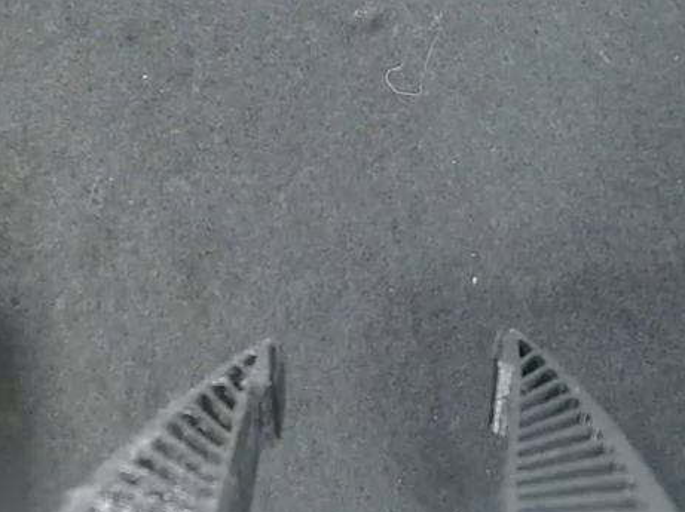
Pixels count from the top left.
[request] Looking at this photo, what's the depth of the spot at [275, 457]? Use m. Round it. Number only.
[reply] 0.16
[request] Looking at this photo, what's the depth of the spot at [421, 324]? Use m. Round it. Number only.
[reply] 0.17
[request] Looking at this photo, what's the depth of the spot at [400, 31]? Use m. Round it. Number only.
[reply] 0.19
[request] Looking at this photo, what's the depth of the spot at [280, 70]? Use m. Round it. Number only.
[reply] 0.19
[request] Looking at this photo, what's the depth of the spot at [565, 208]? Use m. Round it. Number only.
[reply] 0.17
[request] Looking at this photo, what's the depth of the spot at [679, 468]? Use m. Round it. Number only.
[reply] 0.15
